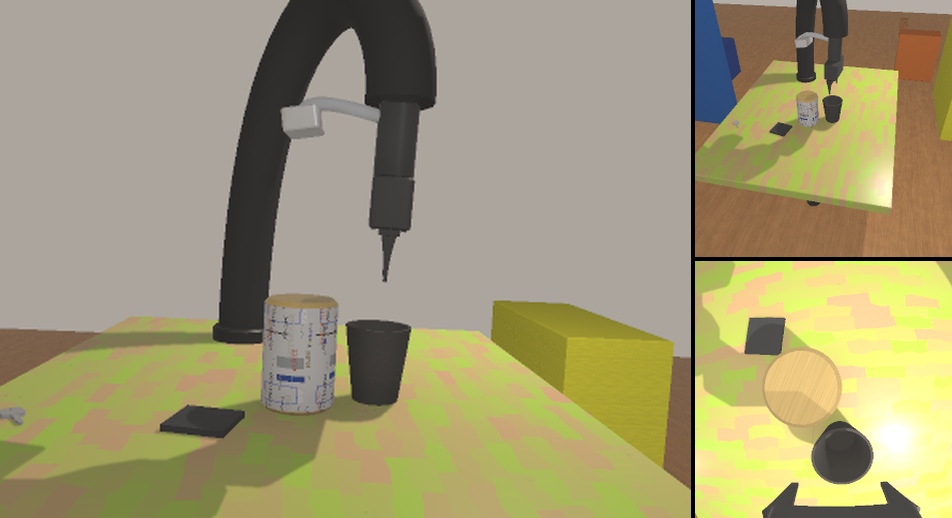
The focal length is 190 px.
The cup seen at [842, 454] sits two hundred sixty-four millimetres from the camera.
The can seen at [801, 387] has a depth from the camera of one hundred sixty-six millimetres.
The range from the camera to the tile seen at [764, 336] is two hundred sixty-eight millimetres.
